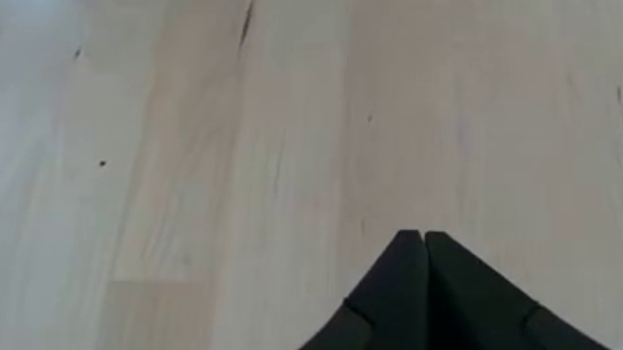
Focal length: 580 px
Input: How much distance separates the camera from the surface at <55, 75>? (in m)
Output: about 0.30 meters
Input: As seen in the photo, which lies farther from the camera: the surface at <59, 218> or the surface at <533, 124>?
Output: the surface at <59, 218>
Input: how far away is the surface at <38, 91> from the camera in this shot
(in m)
Output: about 0.29 meters
Input: Give me the direct distance from the surface at <55, 75> to the surface at <59, 218>. (in m)
Output: about 0.08 meters
Input: Is the distance from the camera to the surface at <530, 347> smaller than the distance from the camera to the surface at <140, 101>?
Output: yes
Input: Estimate the distance between the camera and the surface at <577, 22>. (in m)
Output: about 0.24 meters
